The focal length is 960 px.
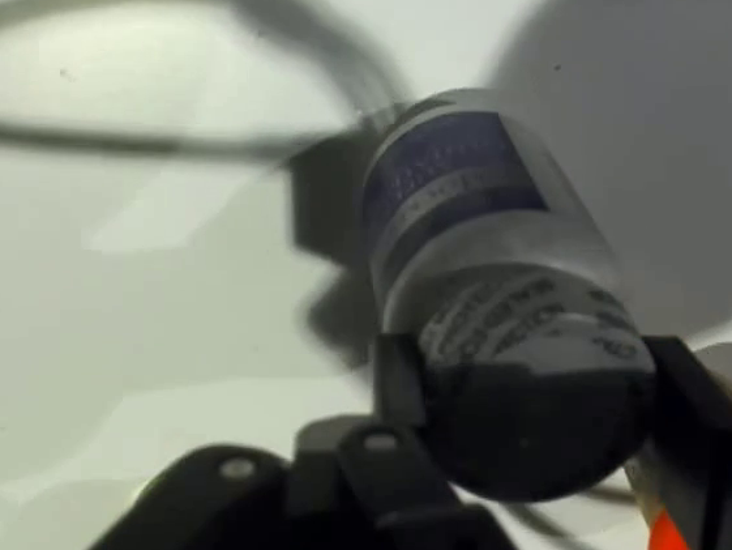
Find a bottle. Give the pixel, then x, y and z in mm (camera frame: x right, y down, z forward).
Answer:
(486, 246), at (20, -5, 160)

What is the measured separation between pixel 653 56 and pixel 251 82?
3.69 inches

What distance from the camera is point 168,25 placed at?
21.3 cm

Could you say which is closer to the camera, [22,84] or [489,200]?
[489,200]

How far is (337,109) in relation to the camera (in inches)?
8.80

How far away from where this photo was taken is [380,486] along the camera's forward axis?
0.115 m

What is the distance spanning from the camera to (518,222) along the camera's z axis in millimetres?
164

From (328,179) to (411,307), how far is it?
7.6 centimetres

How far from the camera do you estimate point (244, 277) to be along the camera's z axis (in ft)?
0.784

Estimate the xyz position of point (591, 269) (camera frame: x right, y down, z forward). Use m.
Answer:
(0.037, -0.001, 0.158)

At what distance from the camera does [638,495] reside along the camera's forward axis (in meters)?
0.255

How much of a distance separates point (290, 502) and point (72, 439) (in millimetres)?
152

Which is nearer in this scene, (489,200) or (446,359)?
(446,359)

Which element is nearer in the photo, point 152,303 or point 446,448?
point 446,448

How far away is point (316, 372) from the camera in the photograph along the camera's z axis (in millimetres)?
251

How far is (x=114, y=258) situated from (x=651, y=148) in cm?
13.4

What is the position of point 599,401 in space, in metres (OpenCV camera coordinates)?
(0.037, 0.020, 0.150)

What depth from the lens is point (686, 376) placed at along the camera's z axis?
0.148m
